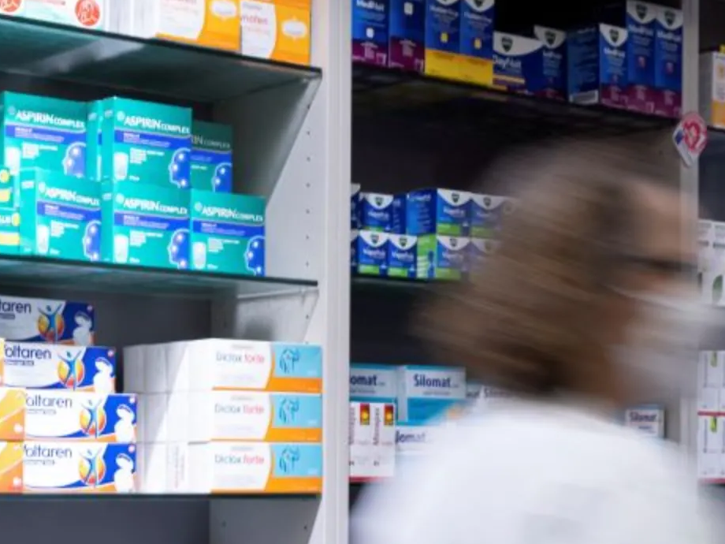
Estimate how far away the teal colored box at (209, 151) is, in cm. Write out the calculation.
Endpoints: (211, 121), (211, 191)
Actual span: about 14.2 cm
Apparent span = 191 - 121 = 70 px
Focal length: about 1740 px
Depth = focal length * actual span / apparent span = 1740 * 14.2 / 70 = 353.0 cm
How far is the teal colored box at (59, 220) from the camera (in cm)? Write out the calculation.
Endpoints: (59, 173), (60, 258)
Actual span: about 15.8 cm
Apparent span = sqrt((60 - 59)^2 + (258 - 173)^2) = 85 px
Depth = focal length * actual span / apparent span = 1740 * 15.8 / 85 = 323.4 cm
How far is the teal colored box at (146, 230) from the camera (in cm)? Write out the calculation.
Endpoints: (102, 227), (190, 227)
Actual span: about 16.8 cm
Apparent span = 190 - 102 = 88 px
Depth = focal length * actual span / apparent span = 1740 * 16.8 / 88 = 332.2 cm
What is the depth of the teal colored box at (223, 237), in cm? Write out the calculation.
Endpoints: (226, 192), (226, 273)
Actual span: about 16.2 cm
Apparent span = 273 - 192 = 81 px
Depth = focal length * actual span / apparent span = 1740 * 16.2 / 81 = 348.0 cm
